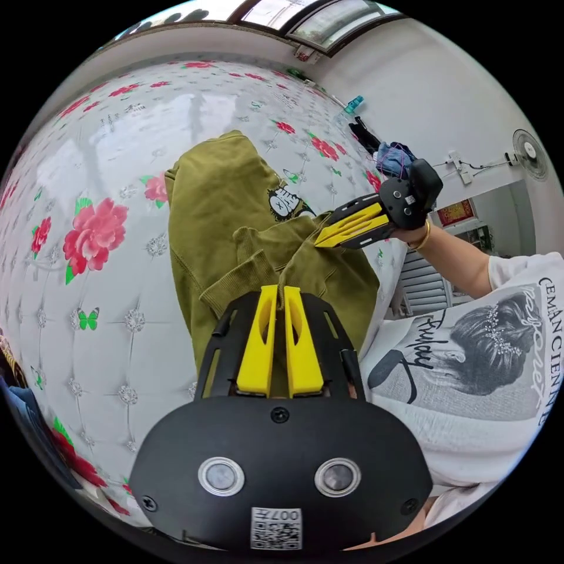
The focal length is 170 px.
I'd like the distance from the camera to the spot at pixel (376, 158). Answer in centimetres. 76.9 cm
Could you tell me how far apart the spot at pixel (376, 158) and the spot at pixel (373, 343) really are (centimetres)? 110.0 cm
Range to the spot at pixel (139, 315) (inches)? 7.3 in
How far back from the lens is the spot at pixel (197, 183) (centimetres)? 20.4 cm
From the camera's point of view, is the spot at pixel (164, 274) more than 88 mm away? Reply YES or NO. YES
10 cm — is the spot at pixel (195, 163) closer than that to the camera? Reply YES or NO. NO
